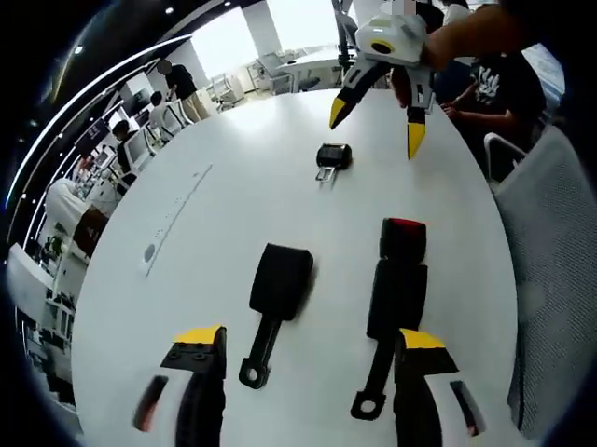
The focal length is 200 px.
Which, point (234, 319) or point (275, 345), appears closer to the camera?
point (275, 345)

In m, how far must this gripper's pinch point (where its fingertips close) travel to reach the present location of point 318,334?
0.074

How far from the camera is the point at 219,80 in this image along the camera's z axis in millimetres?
2867

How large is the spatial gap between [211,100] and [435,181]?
13.236ft

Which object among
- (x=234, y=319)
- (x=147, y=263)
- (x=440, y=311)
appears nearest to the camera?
(x=440, y=311)

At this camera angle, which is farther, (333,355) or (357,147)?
(357,147)

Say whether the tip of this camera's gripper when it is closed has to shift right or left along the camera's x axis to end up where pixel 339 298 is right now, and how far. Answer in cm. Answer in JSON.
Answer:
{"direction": "right", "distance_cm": 2.8}

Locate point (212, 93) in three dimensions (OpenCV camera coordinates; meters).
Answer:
(-1.967, -2.941, 2.888)

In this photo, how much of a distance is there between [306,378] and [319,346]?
0.119ft

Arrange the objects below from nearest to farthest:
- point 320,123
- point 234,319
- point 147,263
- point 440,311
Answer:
point 440,311
point 234,319
point 147,263
point 320,123

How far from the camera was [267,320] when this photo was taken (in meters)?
0.192

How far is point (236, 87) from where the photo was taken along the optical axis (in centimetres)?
317.0

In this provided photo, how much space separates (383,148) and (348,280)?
0.814ft

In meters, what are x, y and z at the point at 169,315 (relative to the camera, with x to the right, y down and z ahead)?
(-0.203, 0.114, 0.219)

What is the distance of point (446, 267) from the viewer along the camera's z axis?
0.599ft

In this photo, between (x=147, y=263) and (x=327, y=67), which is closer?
(x=147, y=263)

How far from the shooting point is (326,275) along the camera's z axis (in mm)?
211

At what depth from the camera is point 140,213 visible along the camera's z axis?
0.395 metres

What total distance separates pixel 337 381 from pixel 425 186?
0.898 ft

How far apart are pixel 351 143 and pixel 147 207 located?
0.524m

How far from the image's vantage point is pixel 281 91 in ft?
6.051

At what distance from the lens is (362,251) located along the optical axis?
0.711 ft

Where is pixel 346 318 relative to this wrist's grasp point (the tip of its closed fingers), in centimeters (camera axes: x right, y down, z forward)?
(3.4, 2.3, 6.6)

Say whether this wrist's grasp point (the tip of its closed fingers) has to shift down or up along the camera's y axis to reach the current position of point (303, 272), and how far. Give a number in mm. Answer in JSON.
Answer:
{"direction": "up", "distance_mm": 23}

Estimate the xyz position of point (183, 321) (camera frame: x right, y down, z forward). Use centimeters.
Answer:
(-16.9, 11.5, 21.1)

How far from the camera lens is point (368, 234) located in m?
0.227

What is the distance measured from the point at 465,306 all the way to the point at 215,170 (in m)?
0.493
